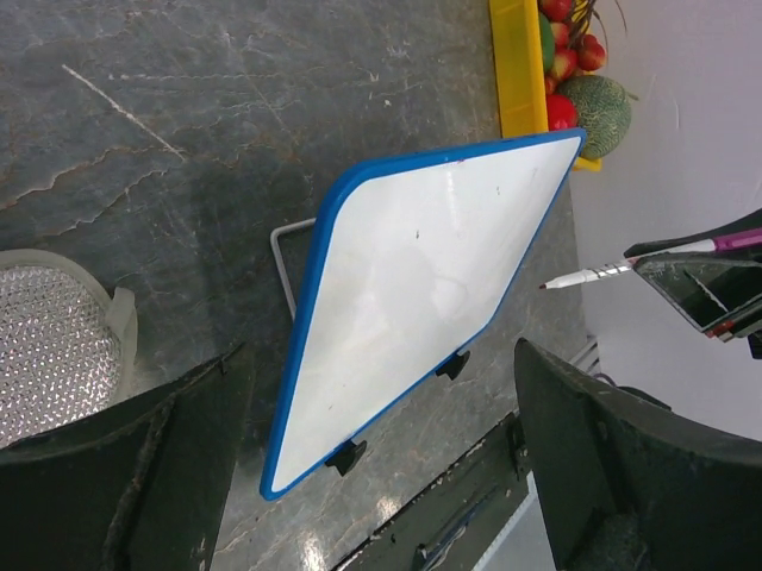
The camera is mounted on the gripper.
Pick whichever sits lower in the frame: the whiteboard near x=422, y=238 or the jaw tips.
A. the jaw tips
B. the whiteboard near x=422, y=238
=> A
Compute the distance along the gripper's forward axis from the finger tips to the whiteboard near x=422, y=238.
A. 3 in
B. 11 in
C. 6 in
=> A
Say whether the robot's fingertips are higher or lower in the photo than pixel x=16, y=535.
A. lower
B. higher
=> B
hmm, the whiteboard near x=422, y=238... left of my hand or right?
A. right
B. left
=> A
